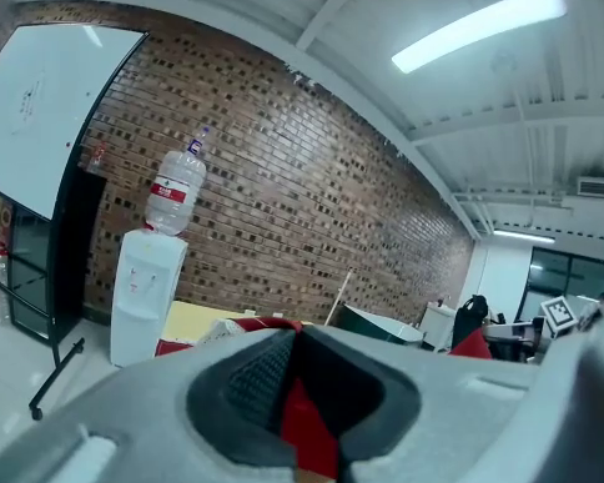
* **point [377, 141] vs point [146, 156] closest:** Point [146, 156].
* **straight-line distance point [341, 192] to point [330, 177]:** 0.6 feet.
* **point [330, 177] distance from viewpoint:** 5.2 feet.
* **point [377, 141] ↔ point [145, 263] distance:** 7.2 feet.
